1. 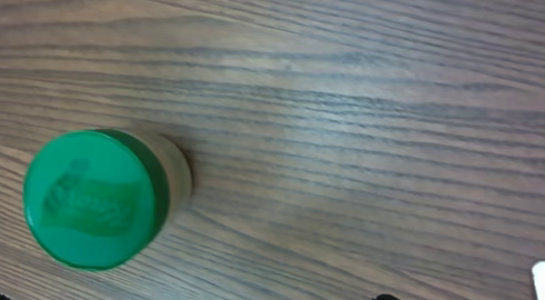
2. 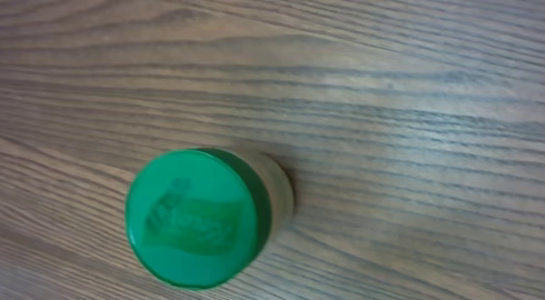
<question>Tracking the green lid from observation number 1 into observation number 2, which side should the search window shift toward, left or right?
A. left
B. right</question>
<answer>B. right</answer>
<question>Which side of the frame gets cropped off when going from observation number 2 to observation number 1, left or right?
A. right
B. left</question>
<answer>B. left</answer>
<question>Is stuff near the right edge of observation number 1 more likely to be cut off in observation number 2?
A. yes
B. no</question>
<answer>A. yes</answer>
